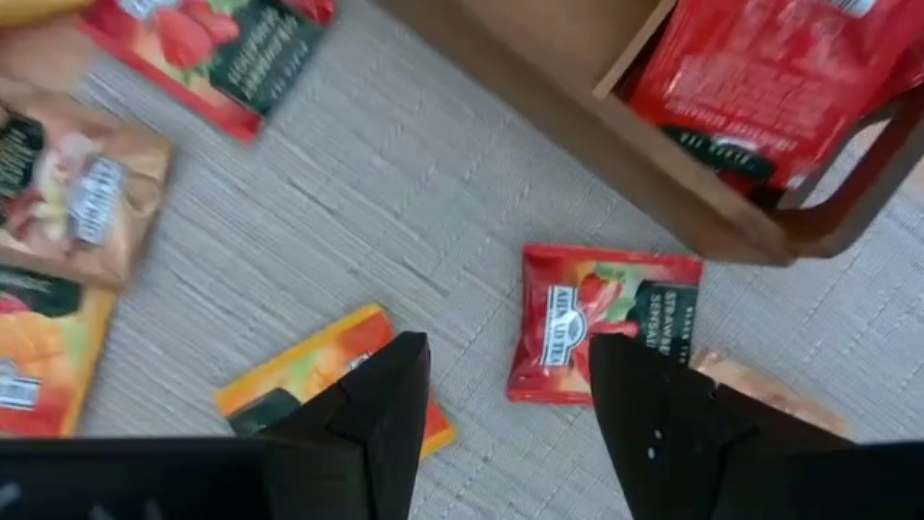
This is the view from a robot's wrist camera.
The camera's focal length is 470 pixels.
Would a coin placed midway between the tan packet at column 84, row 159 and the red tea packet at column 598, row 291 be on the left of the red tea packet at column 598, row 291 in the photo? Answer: yes
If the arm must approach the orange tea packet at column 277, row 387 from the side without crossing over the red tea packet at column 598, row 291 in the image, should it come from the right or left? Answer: left
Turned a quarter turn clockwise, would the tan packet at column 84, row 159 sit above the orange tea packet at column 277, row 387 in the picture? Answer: yes
